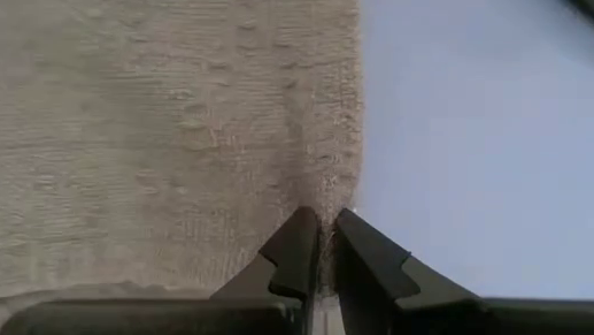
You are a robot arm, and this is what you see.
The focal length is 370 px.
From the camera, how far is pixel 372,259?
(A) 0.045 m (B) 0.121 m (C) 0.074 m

(C) 0.074 m

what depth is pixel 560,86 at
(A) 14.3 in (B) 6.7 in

(B) 6.7 in

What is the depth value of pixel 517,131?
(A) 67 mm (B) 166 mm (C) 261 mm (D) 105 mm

(B) 166 mm

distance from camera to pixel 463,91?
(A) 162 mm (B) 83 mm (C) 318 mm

(A) 162 mm

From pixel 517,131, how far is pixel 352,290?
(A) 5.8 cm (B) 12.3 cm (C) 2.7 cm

(B) 12.3 cm

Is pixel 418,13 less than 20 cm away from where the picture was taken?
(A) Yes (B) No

(A) Yes

